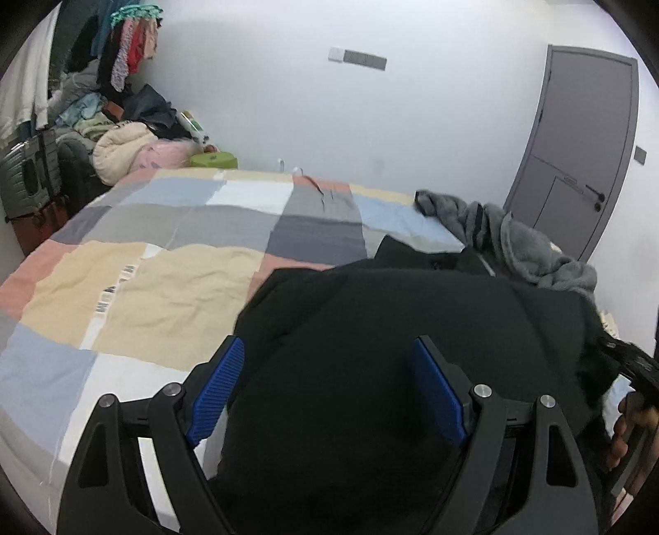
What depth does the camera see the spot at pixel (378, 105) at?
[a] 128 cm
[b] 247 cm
a
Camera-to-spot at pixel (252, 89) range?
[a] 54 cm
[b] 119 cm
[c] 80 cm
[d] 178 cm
b
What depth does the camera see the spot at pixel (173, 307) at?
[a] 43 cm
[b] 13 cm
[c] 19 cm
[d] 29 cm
d
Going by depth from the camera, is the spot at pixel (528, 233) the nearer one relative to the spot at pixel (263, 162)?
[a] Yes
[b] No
a
